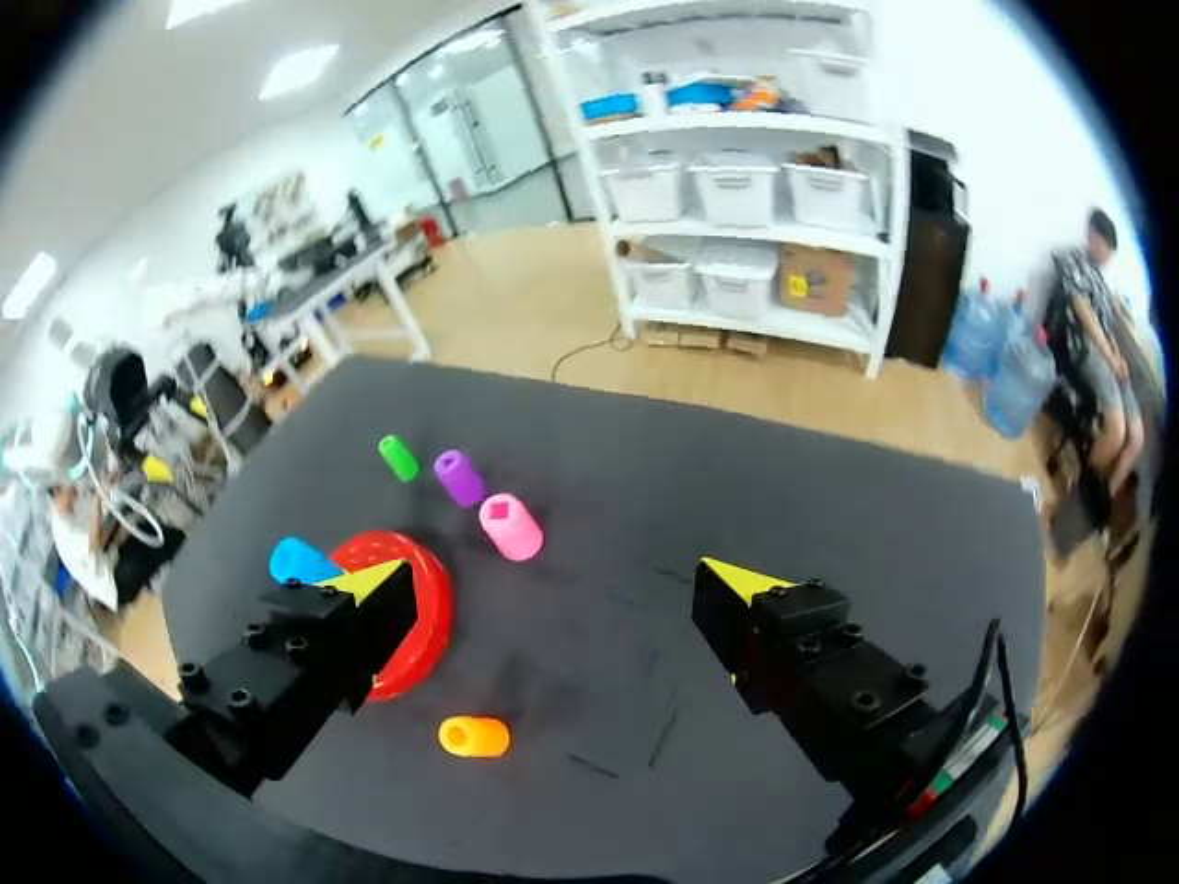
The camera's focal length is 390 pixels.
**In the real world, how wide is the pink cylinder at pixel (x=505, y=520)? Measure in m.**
About 0.036 m across.

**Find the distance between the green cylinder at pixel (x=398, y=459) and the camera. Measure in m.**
Maybe 0.408 m.

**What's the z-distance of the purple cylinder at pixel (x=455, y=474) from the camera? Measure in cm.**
The purple cylinder at pixel (x=455, y=474) sits about 35.0 cm away.

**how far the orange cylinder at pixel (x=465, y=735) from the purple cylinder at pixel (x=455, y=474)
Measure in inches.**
Looks like 9.0 in.

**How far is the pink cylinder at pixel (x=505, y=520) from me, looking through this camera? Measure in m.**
That's 0.294 m.

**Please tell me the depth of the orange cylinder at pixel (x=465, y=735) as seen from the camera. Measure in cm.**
Somewhere near 18.9 cm.

